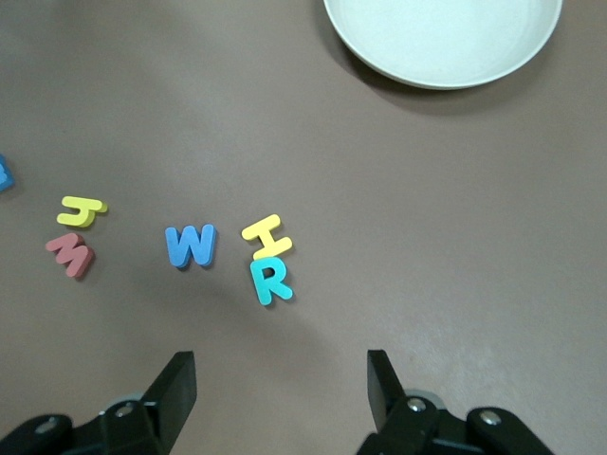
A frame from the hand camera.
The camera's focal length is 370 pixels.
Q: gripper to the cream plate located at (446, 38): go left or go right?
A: Right.
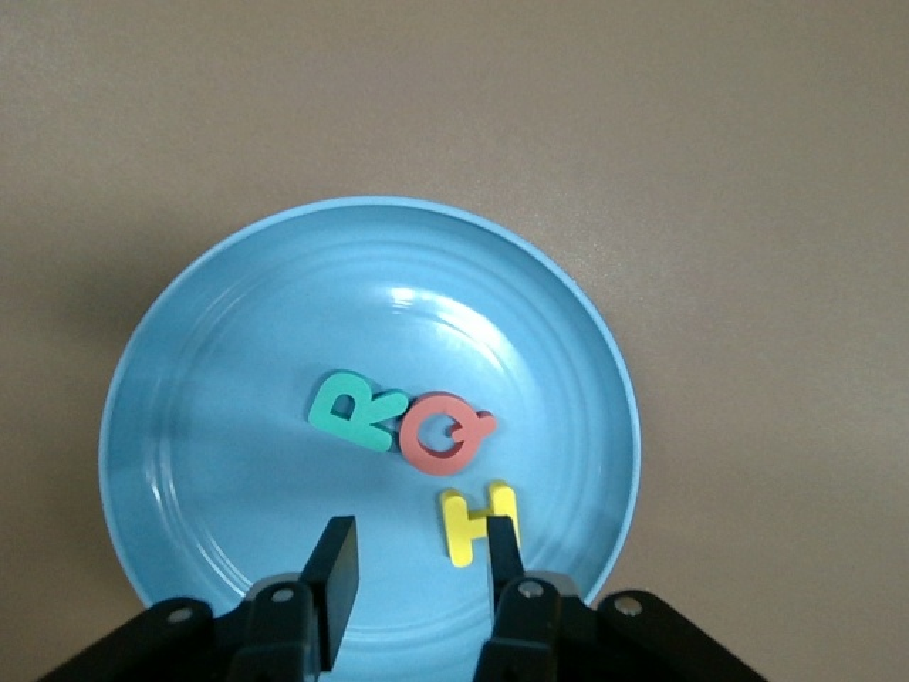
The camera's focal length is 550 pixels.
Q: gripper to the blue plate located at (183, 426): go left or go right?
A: Left.
